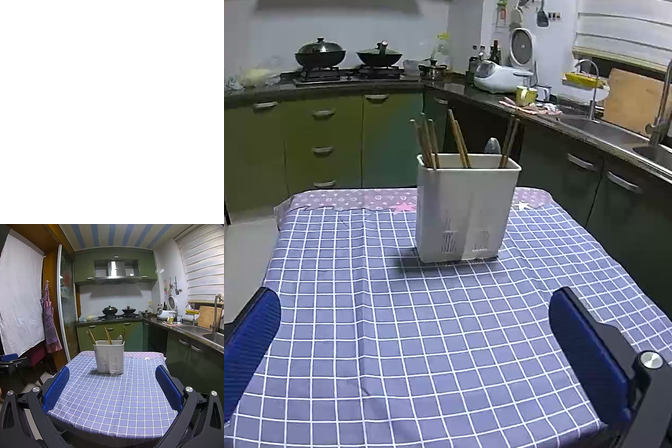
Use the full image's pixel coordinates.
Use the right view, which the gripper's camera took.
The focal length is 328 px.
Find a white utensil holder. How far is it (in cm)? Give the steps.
Position in the image: (465, 206)
Opposite edges: (417, 208), (510, 208)
Apparent span = 510 − 417 = 93 px
Real span ≈ 14.4 cm
Depth = focal length × real span ÷ apparent span = 328 × 14.4 ÷ 93 = 50.8 cm
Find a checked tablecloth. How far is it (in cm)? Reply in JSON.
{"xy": [417, 331], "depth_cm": 38.7}
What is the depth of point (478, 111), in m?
1.541
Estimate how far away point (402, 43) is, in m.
2.333
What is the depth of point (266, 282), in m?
0.438
